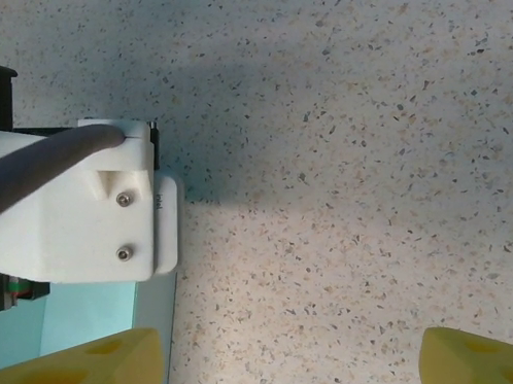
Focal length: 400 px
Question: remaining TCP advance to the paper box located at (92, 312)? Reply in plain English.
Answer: The forward offset of the paper box located at (92, 312) from the gripper's fingertips along the gripper's pointing direction is 0.121m.

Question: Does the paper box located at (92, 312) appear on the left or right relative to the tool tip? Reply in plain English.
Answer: Relative to my fingers, the paper box located at (92, 312) is on my left.

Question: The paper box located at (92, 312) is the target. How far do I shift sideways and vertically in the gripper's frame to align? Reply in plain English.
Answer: To center the paper box located at (92, 312) on the tool axis, the gripper moves 0.120m to the left and 0.100m down.

